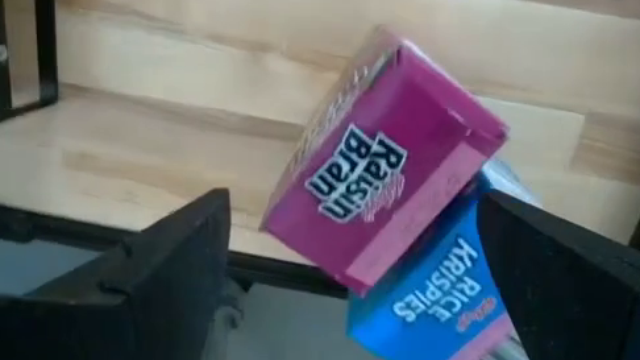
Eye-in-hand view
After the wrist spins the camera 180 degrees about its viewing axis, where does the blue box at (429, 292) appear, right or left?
left
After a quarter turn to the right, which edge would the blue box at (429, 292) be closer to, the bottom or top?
bottom
